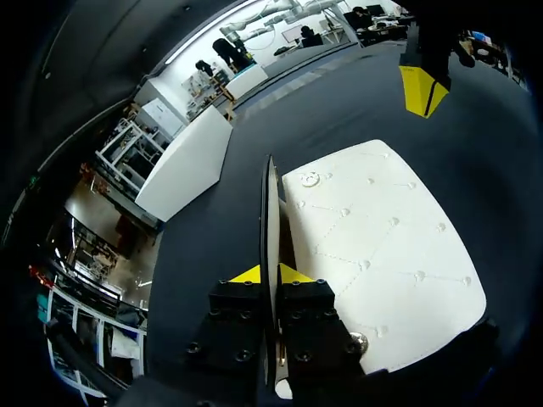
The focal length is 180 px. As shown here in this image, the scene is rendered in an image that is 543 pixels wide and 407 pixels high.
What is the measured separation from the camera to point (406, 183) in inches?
4.97

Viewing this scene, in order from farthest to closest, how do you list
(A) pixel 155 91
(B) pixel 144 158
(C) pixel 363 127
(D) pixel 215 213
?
(A) pixel 155 91, (B) pixel 144 158, (D) pixel 215 213, (C) pixel 363 127

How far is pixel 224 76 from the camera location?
3859 mm

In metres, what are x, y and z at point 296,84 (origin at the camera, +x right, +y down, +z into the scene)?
(0.111, -0.517, 0.662)

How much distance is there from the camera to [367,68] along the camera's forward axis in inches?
16.54

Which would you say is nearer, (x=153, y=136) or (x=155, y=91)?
(x=153, y=136)

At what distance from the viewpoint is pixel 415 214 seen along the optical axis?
10.8 cm

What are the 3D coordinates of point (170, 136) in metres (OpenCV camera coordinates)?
(-2.439, -1.570, 3.642)

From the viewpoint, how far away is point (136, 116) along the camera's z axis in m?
3.098

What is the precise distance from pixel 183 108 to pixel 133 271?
4.600 m

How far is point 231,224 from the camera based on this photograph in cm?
33.8

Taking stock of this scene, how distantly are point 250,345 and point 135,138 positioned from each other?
4153mm

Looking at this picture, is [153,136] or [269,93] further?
[153,136]

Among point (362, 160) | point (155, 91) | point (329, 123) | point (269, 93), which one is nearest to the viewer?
point (362, 160)

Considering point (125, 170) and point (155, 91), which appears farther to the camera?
point (155, 91)

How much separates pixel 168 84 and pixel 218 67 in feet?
5.346

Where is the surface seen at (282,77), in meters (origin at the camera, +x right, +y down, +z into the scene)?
(0.076, -0.801, 0.955)

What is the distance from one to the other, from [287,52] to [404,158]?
511.1cm

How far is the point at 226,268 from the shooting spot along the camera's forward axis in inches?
10.90

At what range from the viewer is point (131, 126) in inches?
108.17

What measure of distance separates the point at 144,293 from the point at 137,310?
0.855 meters

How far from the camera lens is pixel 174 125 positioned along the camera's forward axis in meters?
3.890

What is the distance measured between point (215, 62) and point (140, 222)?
4.449m
